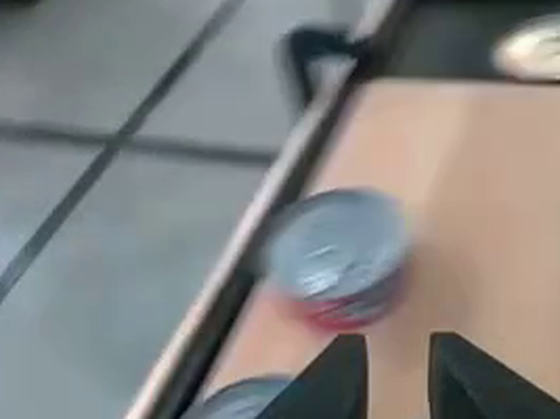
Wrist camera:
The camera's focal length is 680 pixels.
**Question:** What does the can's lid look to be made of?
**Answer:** Metal

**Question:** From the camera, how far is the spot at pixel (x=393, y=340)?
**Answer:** Approximately 38.0 centimeters.

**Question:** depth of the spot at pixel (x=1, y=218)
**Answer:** Approximately 222.6 centimeters.

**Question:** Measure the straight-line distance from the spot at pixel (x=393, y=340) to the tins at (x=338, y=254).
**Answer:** Approximately 5.8 centimeters.

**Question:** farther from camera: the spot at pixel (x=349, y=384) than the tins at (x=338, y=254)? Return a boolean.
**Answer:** False

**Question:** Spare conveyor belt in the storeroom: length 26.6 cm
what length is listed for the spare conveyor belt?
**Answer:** The spare conveyor belt is listed at 26.6 cm.

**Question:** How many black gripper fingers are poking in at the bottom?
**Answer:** Two

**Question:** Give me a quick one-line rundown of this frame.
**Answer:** A blurry wrist-cam view of a couple of tins on a light wood-toned surface with a dark edge, with grey floor tiles off to the left and black gripper fingers at the bottom.

